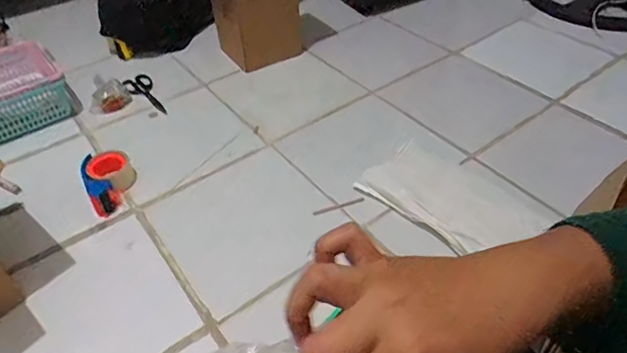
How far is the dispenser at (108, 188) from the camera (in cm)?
91.3
